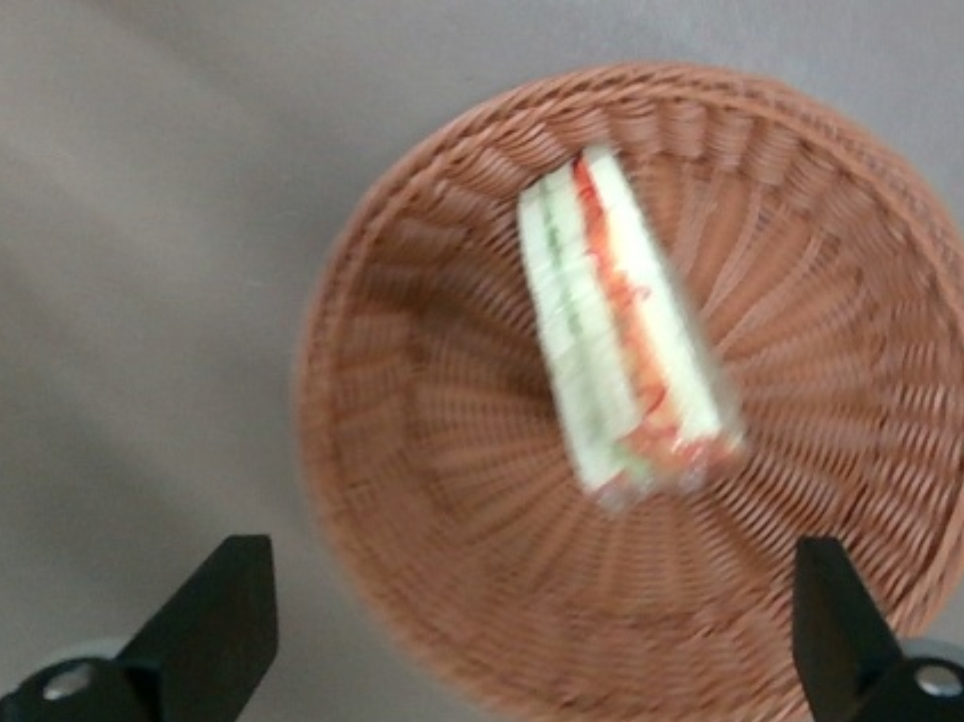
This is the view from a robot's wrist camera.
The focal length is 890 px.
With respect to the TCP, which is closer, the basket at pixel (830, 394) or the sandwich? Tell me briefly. The sandwich is the nearer one.
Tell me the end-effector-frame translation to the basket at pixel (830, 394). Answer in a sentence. Move the gripper 0.114 m to the right, 0.044 m down and 0.232 m forward.
